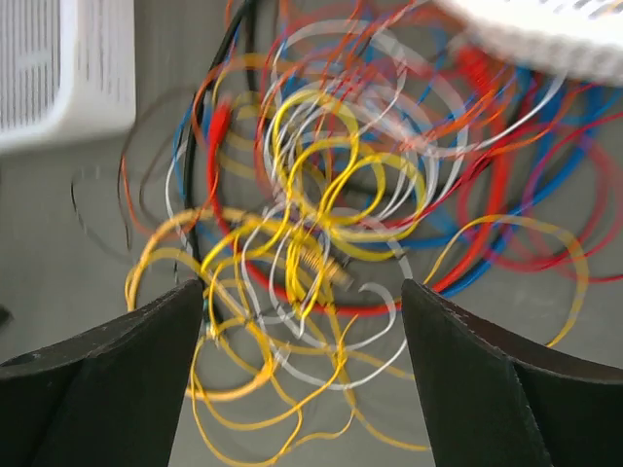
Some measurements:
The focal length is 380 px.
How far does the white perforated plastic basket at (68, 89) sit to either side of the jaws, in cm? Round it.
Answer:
16 centimetres to the left.
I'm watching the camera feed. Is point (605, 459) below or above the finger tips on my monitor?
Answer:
Below.
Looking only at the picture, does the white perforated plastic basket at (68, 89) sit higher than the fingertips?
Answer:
Yes.
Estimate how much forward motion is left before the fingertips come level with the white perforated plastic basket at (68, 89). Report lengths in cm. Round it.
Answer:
16 centimetres.
